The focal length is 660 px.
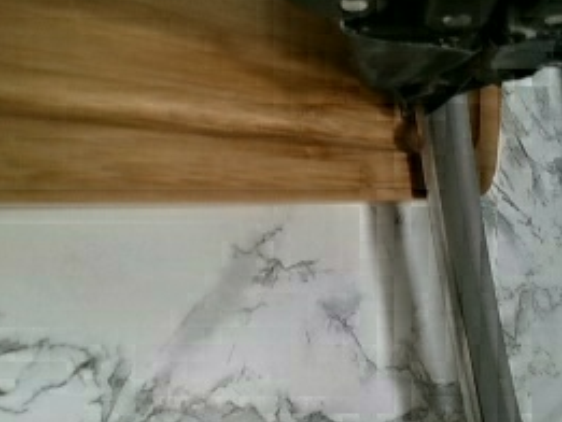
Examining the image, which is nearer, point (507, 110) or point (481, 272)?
point (481, 272)

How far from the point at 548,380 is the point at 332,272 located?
0.536 ft

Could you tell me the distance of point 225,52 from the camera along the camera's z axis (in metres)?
0.154

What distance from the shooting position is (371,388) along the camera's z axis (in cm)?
21.5

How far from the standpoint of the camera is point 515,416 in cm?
19.7

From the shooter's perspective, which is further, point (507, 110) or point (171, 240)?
point (507, 110)

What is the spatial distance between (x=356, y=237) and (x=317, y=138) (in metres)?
0.051

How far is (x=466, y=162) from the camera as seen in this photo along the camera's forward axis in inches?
7.62

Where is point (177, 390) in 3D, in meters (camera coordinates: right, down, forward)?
(-0.025, 0.044, 0.162)

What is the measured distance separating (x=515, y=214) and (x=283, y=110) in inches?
6.62

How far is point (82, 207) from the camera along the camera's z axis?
0.147 metres

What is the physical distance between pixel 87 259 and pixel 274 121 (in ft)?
0.179

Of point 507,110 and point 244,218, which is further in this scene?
point 507,110

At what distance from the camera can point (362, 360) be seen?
0.213 meters

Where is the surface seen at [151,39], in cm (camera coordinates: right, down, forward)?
(-2.7, -3.6, 14.0)

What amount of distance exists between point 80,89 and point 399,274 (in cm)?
13.6

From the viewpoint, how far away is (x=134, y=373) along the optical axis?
0.505ft

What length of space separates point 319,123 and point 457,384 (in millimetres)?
131

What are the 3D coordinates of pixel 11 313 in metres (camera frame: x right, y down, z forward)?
(-0.054, 0.020, 0.135)

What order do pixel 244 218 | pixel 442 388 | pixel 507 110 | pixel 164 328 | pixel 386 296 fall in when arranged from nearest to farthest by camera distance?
pixel 164 328
pixel 244 218
pixel 386 296
pixel 442 388
pixel 507 110

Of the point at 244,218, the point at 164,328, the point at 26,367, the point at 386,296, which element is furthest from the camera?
the point at 386,296

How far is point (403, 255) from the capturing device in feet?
0.761

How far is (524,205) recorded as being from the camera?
0.301 metres
